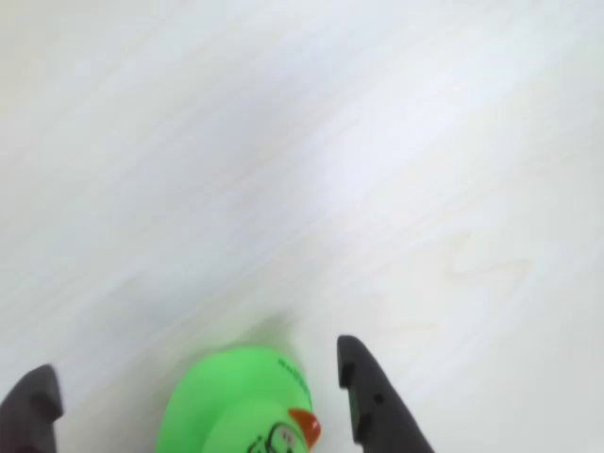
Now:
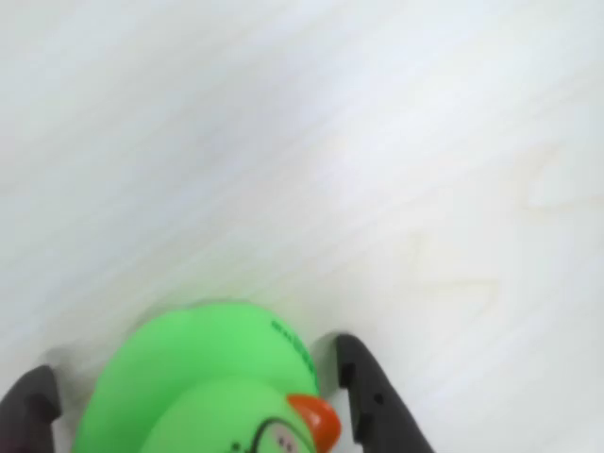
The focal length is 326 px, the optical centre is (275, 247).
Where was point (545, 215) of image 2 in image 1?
[504, 280]
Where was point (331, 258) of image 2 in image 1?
[326, 323]
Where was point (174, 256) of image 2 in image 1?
[199, 327]
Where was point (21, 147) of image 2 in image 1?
[77, 247]
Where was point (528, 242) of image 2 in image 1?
[489, 303]
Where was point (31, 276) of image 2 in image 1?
[88, 349]
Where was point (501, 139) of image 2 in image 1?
[462, 218]
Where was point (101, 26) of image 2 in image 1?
[136, 148]
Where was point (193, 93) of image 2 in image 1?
[210, 197]
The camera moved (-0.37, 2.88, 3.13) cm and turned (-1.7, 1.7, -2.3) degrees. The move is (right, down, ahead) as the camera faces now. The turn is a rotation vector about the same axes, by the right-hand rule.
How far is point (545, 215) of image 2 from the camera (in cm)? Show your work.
In image 1: (504, 280)
Lens distortion: small
Without the rotation = (504, 280) rotated by (1.7, -1.7, 2.3) degrees = (488, 278)
Disparity in y = 278 - 215 = 63 px
Pixels from centre = 278 - 247 = 31 px
Depth = (focal length * move down - pixels from centre * move ahead) / disparity = (326 * 2.88 - 31 * 3.13) / 63 = (938.88 - 97.03) / 63 = 841.85 / 63 = 13.4 cm
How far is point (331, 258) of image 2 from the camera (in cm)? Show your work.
In image 1: (326, 323)
Lens distortion: small
Without the rotation = (326, 323) rotated by (1.7, -1.7, 2.3) degrees = (313, 314)
Disparity in y = 314 - 258 = 56 px
Pixels from centre = 314 - 247 = 67 px
Depth = (focal length * move down - pixels from centre * move ahead) / disparity = (326 * 2.88 - 67 * 3.13) / 56 = (938.88 - 209.71) / 56 = 729.17 / 56 = 13.0 cm
